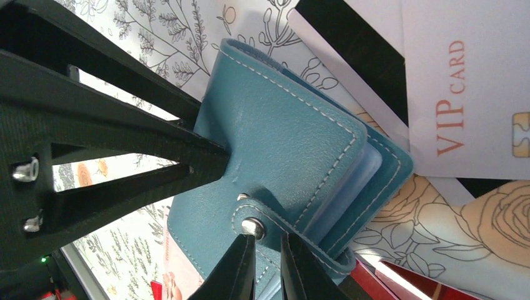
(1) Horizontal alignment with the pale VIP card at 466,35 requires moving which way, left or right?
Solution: right
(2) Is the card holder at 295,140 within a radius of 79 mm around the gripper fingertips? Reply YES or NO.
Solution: YES
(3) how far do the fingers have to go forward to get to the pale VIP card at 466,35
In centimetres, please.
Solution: 0.6 cm
